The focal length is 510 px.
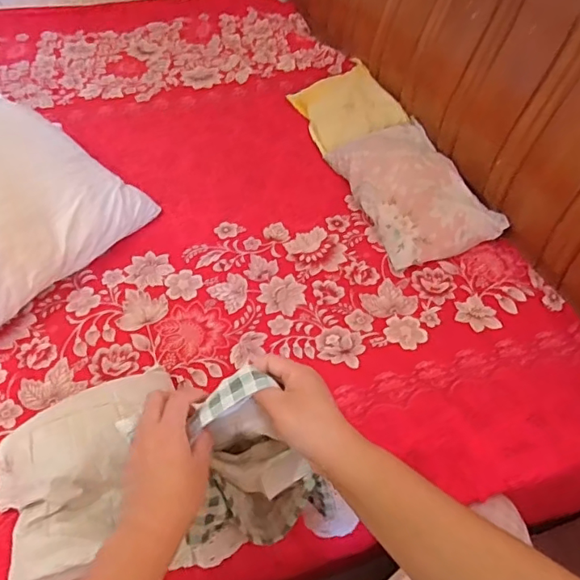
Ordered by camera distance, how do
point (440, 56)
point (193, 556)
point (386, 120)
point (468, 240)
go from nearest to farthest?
point (193, 556) < point (468, 240) < point (440, 56) < point (386, 120)

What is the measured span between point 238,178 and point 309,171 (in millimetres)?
167

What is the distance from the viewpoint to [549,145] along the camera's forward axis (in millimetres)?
882

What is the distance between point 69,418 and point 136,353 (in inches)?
8.22

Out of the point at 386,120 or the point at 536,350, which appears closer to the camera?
the point at 536,350

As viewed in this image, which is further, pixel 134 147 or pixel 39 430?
pixel 134 147

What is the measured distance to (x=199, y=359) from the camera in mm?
840

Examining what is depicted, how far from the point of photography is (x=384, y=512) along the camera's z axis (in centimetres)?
41.1

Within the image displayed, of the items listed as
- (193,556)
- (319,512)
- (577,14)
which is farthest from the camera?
(577,14)

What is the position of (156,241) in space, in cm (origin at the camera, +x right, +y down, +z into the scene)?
(-26.5, -9.7, 100.6)

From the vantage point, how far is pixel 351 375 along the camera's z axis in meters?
0.830

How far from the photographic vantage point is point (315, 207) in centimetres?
110.6

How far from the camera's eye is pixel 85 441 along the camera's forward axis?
630mm

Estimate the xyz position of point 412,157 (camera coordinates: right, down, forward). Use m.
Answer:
(0.252, -0.275, 1.063)

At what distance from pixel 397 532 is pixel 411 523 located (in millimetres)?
15

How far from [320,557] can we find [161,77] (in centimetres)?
128.5

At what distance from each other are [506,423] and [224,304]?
1.607 feet

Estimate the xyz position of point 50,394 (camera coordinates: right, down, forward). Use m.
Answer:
(-0.372, 0.162, 0.790)

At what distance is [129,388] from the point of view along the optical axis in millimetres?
715

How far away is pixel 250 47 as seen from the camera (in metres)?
1.563

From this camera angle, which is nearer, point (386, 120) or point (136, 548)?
point (136, 548)

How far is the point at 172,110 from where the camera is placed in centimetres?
134.8

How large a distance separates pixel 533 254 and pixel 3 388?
3.046 ft
